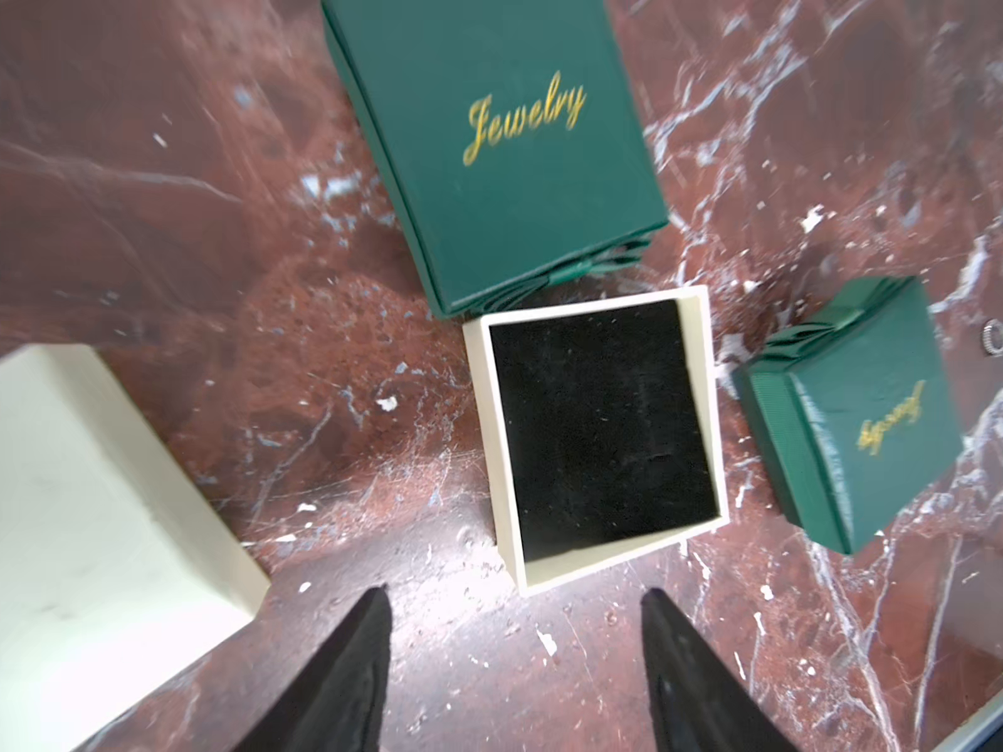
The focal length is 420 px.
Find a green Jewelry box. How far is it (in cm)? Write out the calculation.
Location: (842, 390)
Edges: (818, 312), (895, 514)
Size in pixels = √((895 − 818)² + (514 − 312)²) = 216 px
Physical size ≈ 8.9 cm
Distance = focal length × physical size / size in pixels = 420 × 8.9 / 216 = 17.3 cm
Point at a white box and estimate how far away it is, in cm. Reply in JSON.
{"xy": [537, 575], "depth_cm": 14.1}
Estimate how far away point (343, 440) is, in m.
0.147
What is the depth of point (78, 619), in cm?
10.8
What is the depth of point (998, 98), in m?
0.256
